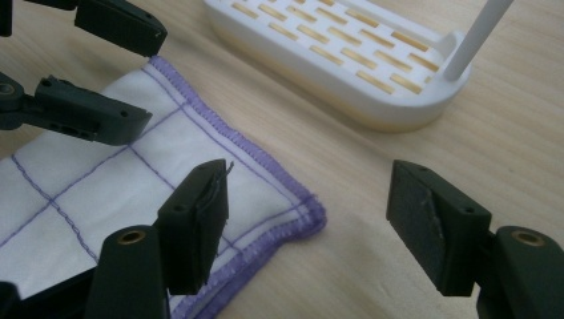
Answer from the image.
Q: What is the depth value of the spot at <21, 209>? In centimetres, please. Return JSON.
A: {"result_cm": 15.3}
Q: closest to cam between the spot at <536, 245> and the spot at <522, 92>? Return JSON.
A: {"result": "spot at <536, 245>"}
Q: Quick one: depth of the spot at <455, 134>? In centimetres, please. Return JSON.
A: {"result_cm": 15.3}
